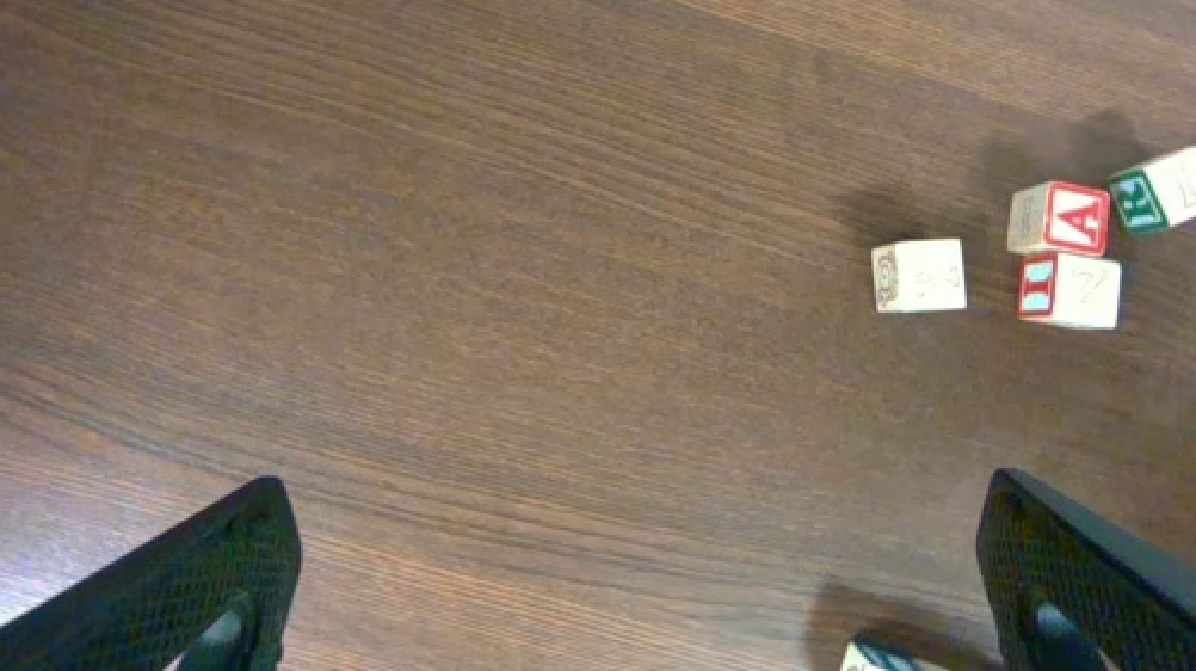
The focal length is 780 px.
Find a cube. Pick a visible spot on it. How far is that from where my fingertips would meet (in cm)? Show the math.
Where the fingertips would meet: pixel (636, 517), depth ~ 9.5 cm
Cube: pixel (920, 268), depth ~ 34.1 cm
Forward = object depth - fingertip depth = 34.1 - 9.5 = 24.6 cm
Right of the fingertips ~ 12.3 cm
Down from the fingertips ~ -2.2 cm
Straight-line distance = sqrt(forward**2 + right**2 + down**2) = sqrt(24.6**2 + 12.3**2 + (-2.2)**2) = 27.6 cm
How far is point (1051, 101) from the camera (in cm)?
39.0
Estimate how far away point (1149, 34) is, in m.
0.399
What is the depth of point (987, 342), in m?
0.372
